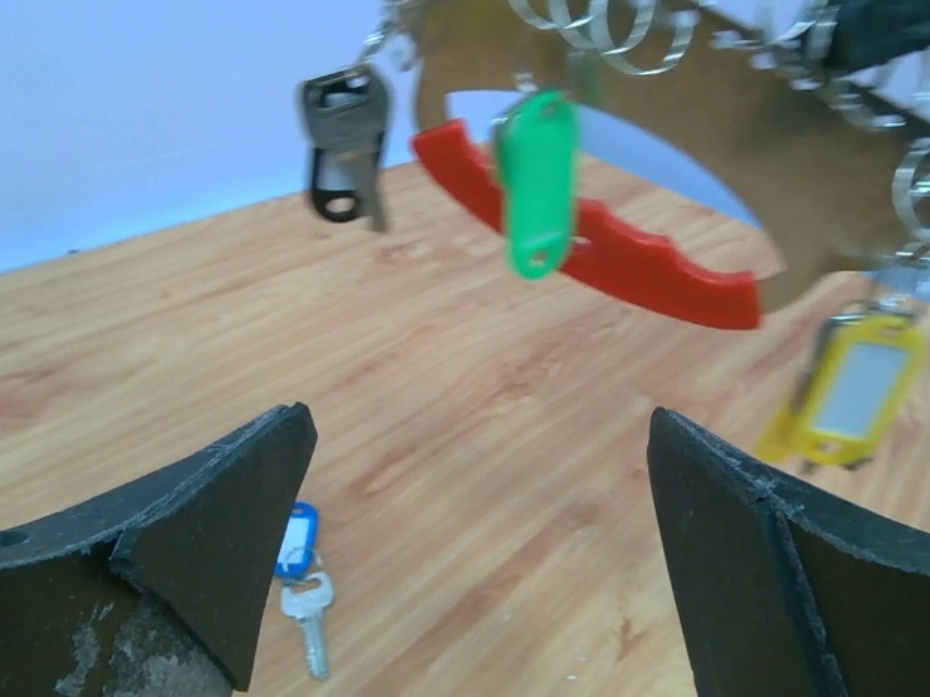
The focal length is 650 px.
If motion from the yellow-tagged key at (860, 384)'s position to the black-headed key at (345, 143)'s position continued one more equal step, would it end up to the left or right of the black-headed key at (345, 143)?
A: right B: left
B
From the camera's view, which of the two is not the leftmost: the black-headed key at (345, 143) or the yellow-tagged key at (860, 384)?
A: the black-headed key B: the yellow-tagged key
B
